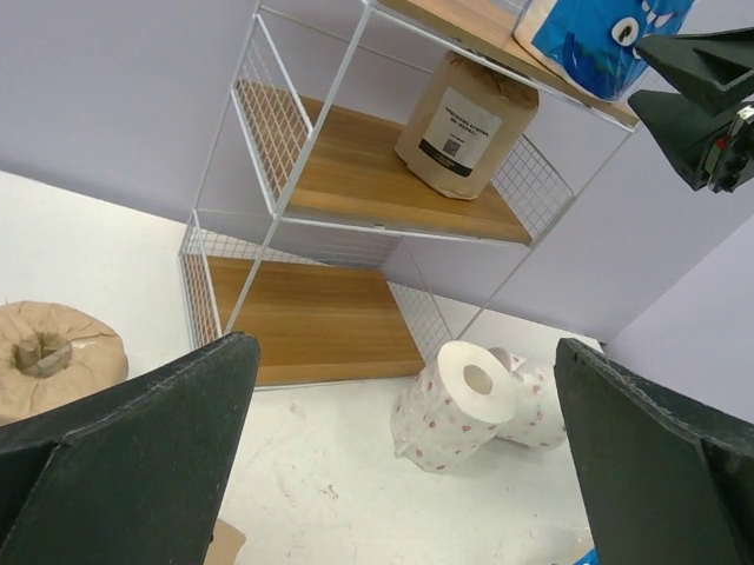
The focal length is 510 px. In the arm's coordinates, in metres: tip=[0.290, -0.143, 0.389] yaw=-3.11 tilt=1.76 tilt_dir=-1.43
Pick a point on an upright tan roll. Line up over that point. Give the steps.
Upright tan roll: at (31, 359)
Spot straight below the gripper: below the image
Error right in the image ≈ -0.163 m
Error up in the image ≈ 0.150 m
Image right, in the arm's axes = (cos(yaw), sin(yaw)) = (cos(-3.11), sin(-3.11)) = (-1.000, -0.032)
Image up, in the arm's axes = (-sin(yaw), cos(yaw)) = (0.032, -1.000)
Move = error right × image right + error up × image up = -0.163 × (-1.000, -0.032) + 0.150 × (0.032, -1.000) = (0.168, -0.145) m
New position = tip + move = (0.290, -0.143) + (0.168, -0.145) = (0.458, -0.288) m
Length of the move = √(0.168² + (-0.145)²) = 0.222 m
Lined up to begin with (within 0.02 m)? 0.222 ≥ 0.02, so no
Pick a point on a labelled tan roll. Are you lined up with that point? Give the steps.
Labelled tan roll: at (467, 124)
Spot straight below the gripper: below the image
Error right in the image ≈ 0.074 m
Error up in the image ≈ 0.372 m
Image right, in the arm's axes = (cos(yaw), sin(yaw)) = (cos(-3.11), sin(-3.11)) = (-1.000, -0.032)
Image up, in the arm's axes = (-sin(yaw), cos(yaw)) = (0.032, -1.000)
Move = error right × image right + error up × image up = 0.074 × (-1.000, -0.032) + 0.372 × (0.032, -1.000) = (-0.062, -0.374) m
New position = tip + move = (0.290, -0.143) + (-0.062, -0.374) = (0.228, -0.517) m
Length of the move = √((-0.062)² + (-0.374)²) = 0.379 m
Lined up (within 0.02 m)? 0.379 ≥ 0.02, so no
